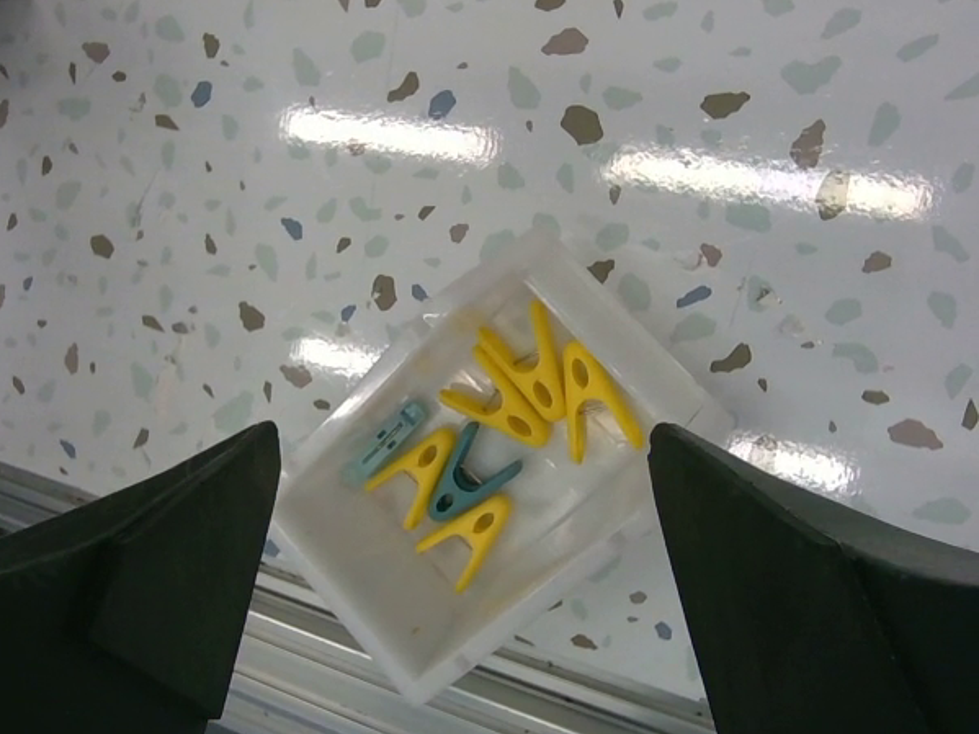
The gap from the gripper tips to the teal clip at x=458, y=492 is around 19 cm.
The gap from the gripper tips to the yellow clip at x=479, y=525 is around 19 cm.
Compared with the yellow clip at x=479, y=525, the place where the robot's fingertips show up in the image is higher.
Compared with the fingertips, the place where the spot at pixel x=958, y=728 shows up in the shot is lower.
